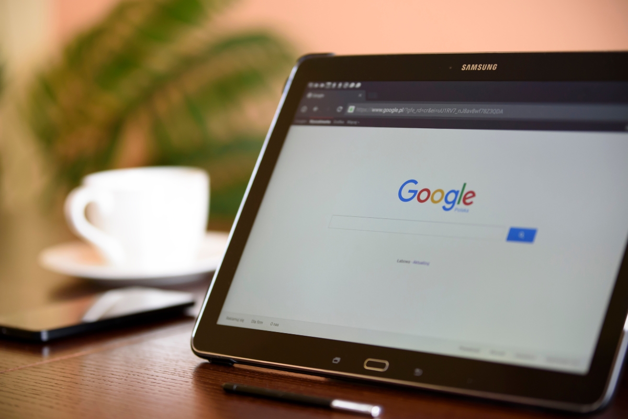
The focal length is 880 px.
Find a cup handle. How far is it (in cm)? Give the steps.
Location: (89, 228)
Opposite edges: (75, 189), (115, 264)
Span in the image = √((115 − 75)² + (264 − 189)²) = 85 px
Actual span ≈ 6.8 cm
Depth = focal length × actual span ÷ span in the image = 880 × 6.8 ÷ 85 = 70.4 cm
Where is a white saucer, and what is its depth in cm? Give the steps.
Location: (110, 274)
Opposite edges: (41, 263), (220, 261)
Span in the image = √((220 − 41)² + (263 − 261)²) = 179 px
Actual span ≈ 14.2 cm
Depth = focal length × actual span ÷ span in the image = 880 × 14.2 ÷ 179 = 69.8 cm
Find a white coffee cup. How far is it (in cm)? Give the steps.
Location: (142, 214)
Opposite edges: (65, 214), (206, 216)
Span in the image = √((206 − 65)² + (216 − 214)²) = 141 px
Actual span ≈ 11.3 cm
Depth = focal length × actual span ÷ span in the image = 880 × 11.3 ÷ 141 = 70.5 cm
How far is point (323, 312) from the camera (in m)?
0.483
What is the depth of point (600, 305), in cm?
44.6
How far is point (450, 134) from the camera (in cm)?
49.5
